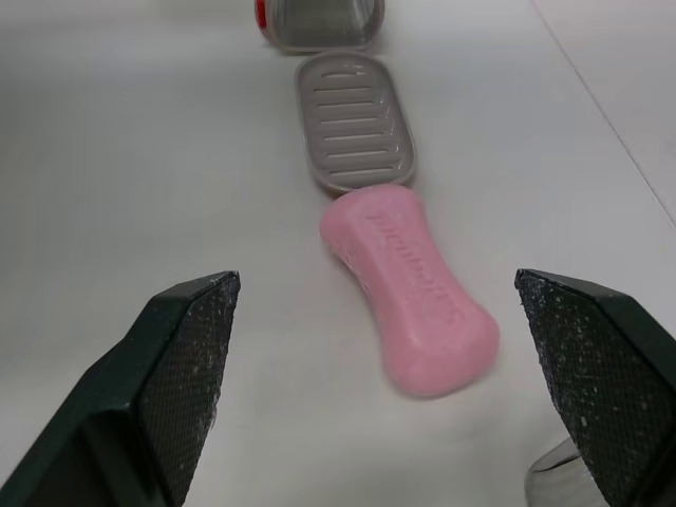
Query: Would you say the oval grey plastic soap tray at pixel (356, 120) or the pink waisted soap bar at pixel (411, 288) is farther from the camera?
Result: the oval grey plastic soap tray
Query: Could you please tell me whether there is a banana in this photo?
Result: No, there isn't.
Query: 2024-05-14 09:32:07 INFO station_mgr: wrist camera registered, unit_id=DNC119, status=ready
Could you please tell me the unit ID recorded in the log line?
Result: DNC119
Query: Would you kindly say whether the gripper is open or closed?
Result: Open
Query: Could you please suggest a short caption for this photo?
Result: Pink soap bar beside a grey ridged tray
